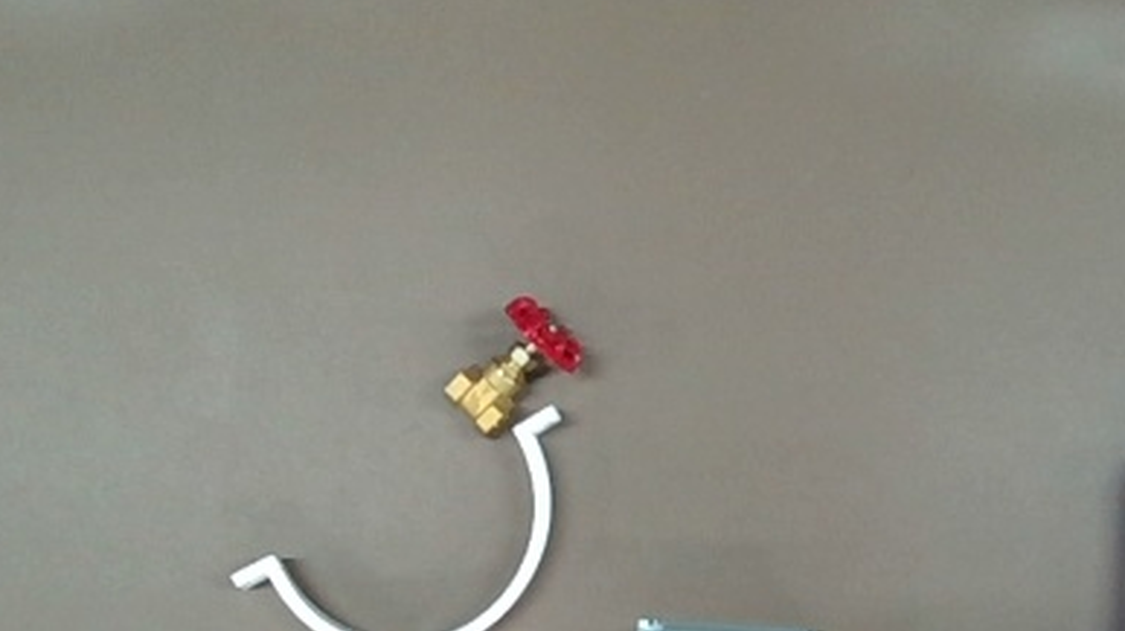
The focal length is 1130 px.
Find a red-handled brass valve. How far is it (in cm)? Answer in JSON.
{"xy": [486, 391], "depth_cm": 61.6}
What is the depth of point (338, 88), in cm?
64.6
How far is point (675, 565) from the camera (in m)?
0.639
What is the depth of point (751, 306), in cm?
64.8
